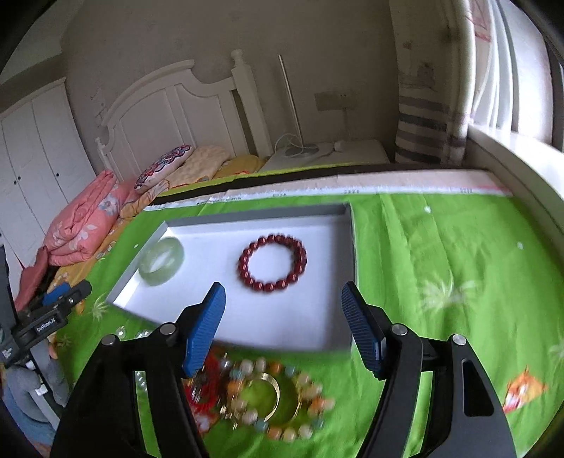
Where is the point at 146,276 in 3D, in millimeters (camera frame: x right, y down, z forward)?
(-182, 58, 244)

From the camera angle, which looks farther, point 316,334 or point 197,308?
point 316,334

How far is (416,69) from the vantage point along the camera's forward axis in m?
0.422

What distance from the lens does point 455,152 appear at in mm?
364

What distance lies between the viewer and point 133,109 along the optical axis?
3.281 ft

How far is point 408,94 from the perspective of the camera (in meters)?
0.506

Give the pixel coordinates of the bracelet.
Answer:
(273,262)

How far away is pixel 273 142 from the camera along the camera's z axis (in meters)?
1.037

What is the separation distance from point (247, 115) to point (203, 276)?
36.59 inches

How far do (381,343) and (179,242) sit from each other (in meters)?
0.286

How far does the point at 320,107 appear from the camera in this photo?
86.6 cm

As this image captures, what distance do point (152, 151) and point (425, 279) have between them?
1570 millimetres

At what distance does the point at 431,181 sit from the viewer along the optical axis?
11.41 inches

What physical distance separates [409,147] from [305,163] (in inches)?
15.56

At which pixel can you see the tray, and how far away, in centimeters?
(257, 215), 28.1 centimeters

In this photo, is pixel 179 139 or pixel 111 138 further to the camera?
pixel 111 138

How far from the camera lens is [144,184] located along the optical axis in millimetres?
869

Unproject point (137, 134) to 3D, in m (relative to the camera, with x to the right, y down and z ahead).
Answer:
(-1.004, -0.676, 1.133)
